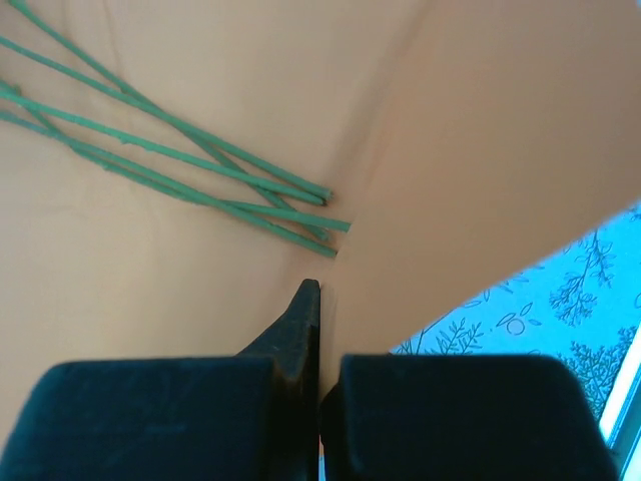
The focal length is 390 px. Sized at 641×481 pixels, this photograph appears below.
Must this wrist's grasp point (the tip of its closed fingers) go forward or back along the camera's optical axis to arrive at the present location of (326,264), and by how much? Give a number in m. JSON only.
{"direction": "forward", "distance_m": 0.063}

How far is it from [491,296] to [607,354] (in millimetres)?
52

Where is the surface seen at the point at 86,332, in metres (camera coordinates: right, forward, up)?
(-0.151, 0.256, -0.060)

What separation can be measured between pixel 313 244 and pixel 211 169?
8.2 centimetres

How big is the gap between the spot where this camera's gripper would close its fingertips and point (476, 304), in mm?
84

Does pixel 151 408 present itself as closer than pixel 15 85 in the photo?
Yes

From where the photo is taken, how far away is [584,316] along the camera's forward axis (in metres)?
0.172

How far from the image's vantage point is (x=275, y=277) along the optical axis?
220mm

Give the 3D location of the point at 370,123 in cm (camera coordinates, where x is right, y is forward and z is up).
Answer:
(2.9, 21.5, 6.4)

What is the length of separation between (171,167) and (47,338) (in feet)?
0.479

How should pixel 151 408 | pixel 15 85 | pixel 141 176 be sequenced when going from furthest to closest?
pixel 15 85 → pixel 141 176 → pixel 151 408

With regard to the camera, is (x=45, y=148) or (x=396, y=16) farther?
(x=45, y=148)

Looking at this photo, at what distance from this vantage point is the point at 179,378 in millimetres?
33

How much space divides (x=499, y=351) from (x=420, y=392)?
17.2 centimetres

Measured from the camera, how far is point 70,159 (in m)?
0.281

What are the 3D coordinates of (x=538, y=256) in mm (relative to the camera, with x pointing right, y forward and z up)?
(103, 181, -7)

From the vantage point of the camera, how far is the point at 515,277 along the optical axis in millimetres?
183

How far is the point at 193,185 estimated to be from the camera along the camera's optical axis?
9.65 inches

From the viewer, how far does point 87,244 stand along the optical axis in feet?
0.871

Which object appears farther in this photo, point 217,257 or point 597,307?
point 217,257

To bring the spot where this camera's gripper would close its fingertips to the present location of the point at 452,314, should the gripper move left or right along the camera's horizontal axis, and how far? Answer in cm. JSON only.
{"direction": "right", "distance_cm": 6.4}

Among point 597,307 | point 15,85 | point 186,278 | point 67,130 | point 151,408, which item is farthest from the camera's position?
point 15,85

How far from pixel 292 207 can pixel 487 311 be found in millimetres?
114

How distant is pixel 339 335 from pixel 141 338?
0.190 metres

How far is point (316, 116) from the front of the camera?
22.5 cm

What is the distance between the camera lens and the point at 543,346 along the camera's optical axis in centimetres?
17.5

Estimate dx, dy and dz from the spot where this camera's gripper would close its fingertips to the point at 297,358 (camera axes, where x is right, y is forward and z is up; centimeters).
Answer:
(-0.5, -7.2, -0.4)
